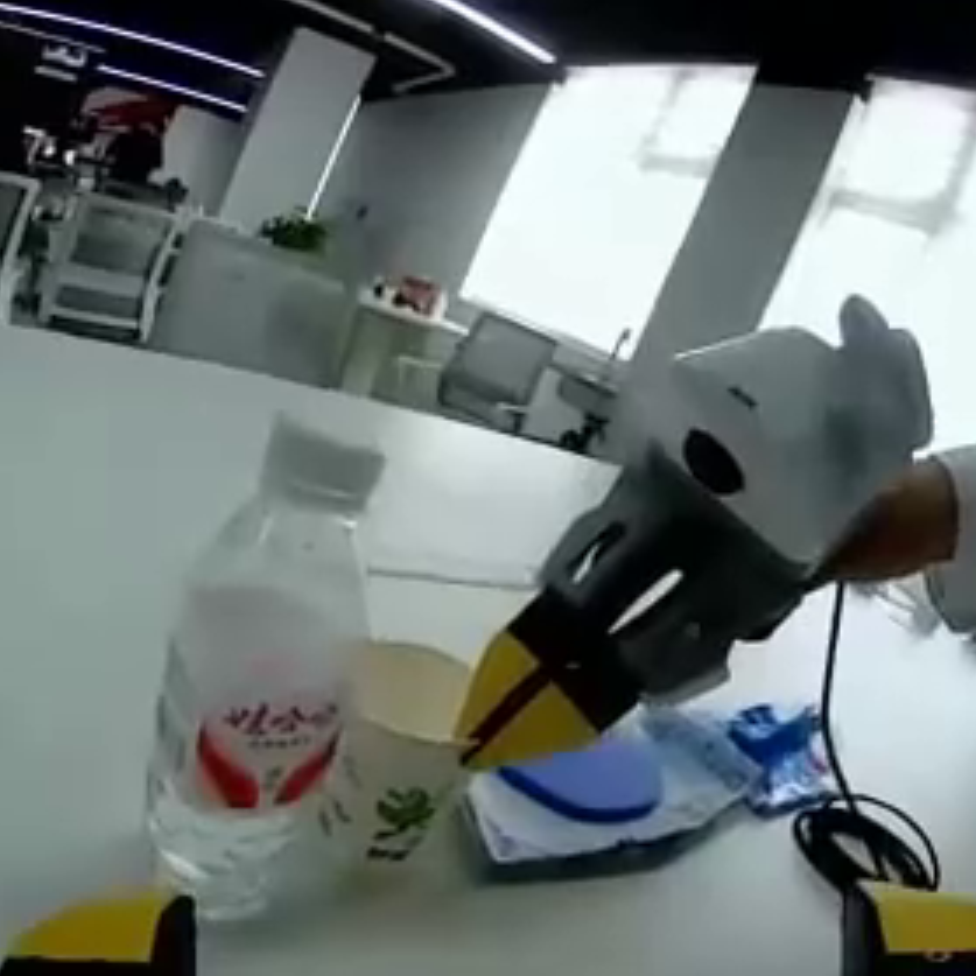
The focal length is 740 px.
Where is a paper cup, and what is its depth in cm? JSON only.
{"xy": [393, 785], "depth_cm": 25.9}
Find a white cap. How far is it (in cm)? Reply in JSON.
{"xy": [313, 463], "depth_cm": 18.2}
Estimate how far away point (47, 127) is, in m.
2.254
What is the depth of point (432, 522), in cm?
72.5
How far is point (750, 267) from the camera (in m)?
3.002
